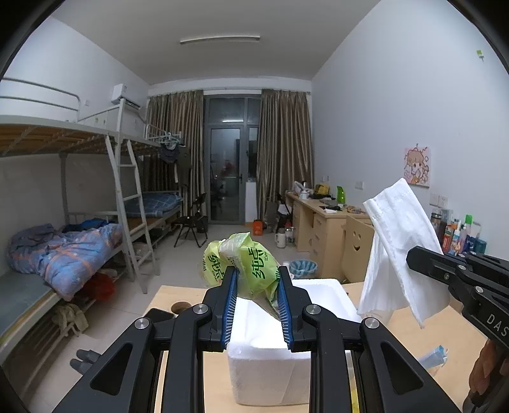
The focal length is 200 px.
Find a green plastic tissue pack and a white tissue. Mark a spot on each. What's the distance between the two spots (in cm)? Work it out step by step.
Green plastic tissue pack: pixel (257, 266), depth ≈ 10.3 cm
White tissue: pixel (401, 224), depth ≈ 11.4 cm
Difference across the image ≈ 10.8 cm
Depth difference = 11.4 - 10.3 = 1.1 cm
Distance = √(difference across the image² + depth difference²) = √(10.8² + 1.1²) = 10.9 cm
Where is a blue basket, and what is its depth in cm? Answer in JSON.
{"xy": [299, 266], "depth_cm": 174.0}
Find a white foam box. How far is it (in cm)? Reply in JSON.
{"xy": [267, 375], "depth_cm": 17.1}
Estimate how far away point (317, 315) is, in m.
0.071
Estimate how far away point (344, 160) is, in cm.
226.3
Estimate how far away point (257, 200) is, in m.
3.570
